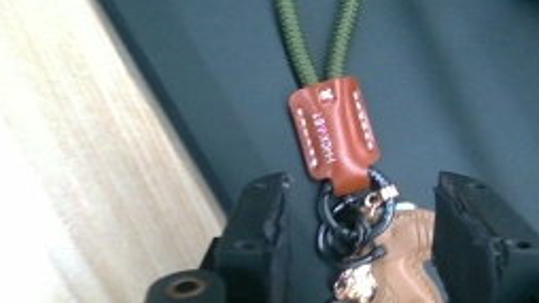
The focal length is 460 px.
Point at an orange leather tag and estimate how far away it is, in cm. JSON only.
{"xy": [342, 151], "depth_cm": 16.4}
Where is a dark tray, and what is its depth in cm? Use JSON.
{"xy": [529, 96], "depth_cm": 18.1}
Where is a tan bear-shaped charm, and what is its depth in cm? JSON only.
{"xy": [408, 297], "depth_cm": 16.9}
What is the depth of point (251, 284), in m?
0.07
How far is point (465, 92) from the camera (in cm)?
17.9
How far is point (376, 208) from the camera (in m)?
0.17
